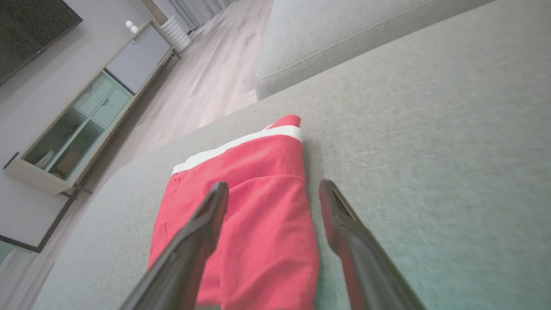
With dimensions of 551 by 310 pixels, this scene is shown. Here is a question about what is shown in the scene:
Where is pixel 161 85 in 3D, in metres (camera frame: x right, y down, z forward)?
(-1.295, -0.784, 2.580)

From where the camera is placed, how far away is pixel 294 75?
1.550ft

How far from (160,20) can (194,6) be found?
0.732m

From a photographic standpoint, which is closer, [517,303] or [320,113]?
[517,303]

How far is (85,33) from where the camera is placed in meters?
2.235

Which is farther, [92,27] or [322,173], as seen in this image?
[92,27]

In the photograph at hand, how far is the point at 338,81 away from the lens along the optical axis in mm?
281

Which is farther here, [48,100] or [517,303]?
[48,100]

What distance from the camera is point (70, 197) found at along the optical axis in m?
1.769

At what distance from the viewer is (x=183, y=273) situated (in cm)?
6.1

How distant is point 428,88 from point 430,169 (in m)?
0.084

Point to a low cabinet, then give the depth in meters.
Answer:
[89, 119], 1.823 meters

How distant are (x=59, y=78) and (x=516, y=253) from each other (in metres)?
2.853

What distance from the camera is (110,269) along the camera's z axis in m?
0.287

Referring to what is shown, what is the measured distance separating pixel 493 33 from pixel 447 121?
11.6cm

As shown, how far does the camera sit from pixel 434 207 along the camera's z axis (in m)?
0.138

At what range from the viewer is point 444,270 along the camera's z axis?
0.385 feet

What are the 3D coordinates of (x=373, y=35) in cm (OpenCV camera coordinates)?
(16.7, -20.4, 40.0)
